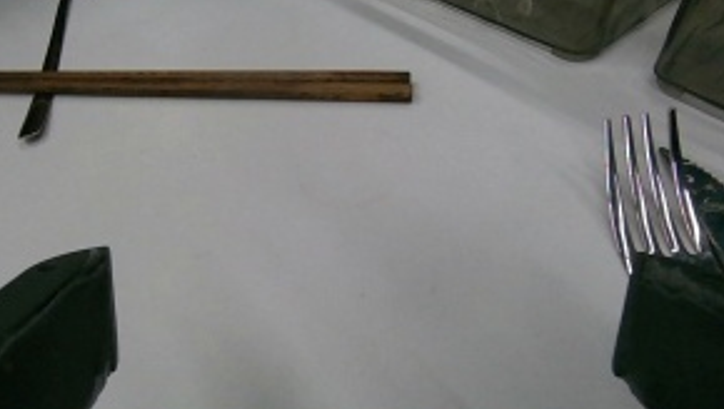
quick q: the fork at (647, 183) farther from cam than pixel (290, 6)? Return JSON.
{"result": false}

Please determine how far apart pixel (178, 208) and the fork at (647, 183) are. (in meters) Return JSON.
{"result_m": 0.150}

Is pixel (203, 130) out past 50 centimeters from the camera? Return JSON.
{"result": false}

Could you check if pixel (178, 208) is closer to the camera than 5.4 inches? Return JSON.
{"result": false}

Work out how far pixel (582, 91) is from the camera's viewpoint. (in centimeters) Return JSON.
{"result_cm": 20.5}

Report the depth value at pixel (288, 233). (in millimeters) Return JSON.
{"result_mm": 172}

